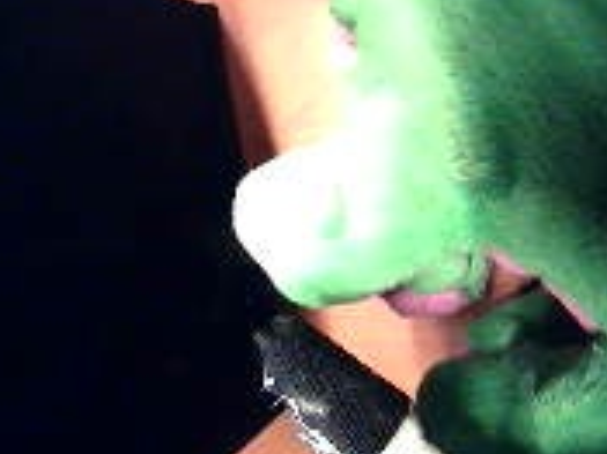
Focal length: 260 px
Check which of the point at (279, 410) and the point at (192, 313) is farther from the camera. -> the point at (279, 410)
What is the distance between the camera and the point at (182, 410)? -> 8.9 cm
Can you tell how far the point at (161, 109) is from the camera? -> 10.0 cm
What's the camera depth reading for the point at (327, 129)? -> 10.5 cm
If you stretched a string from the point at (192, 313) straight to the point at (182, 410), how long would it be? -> 4.3 cm
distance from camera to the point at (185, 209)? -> 10.6 cm
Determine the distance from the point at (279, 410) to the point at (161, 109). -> 16.9 cm
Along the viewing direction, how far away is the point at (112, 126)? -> 8.3 cm
